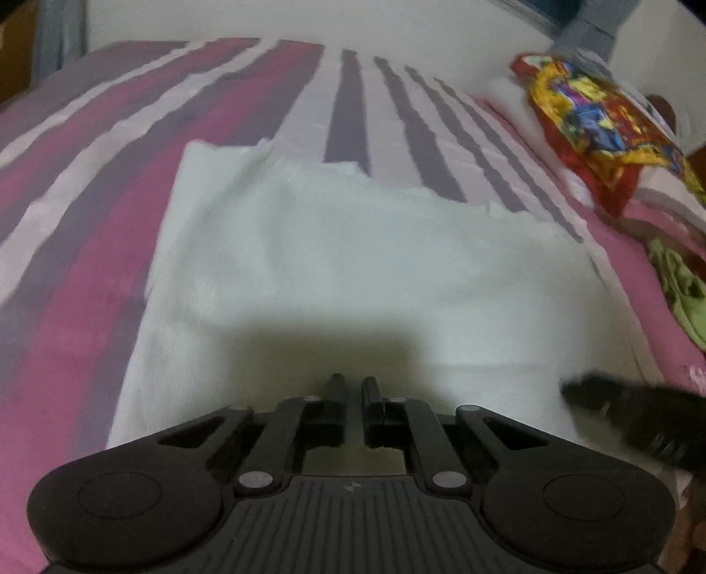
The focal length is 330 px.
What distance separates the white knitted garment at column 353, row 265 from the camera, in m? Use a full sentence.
The white knitted garment at column 353, row 265 has a depth from the camera of 0.210 m.

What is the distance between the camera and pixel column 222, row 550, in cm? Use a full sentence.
The z-distance from the camera to pixel column 222, row 550 is 3.9 cm.

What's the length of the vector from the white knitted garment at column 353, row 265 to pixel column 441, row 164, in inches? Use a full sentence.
The distance from the white knitted garment at column 353, row 265 to pixel column 441, row 164 is 9.7 in.

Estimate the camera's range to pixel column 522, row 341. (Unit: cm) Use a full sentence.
From the viewpoint of this photo, pixel column 522, row 341 is 21.3 cm away.

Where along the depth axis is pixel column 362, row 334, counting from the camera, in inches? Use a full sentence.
Pixel column 362, row 334 has a depth from the camera of 7.1 in.

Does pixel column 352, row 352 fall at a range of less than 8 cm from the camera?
no

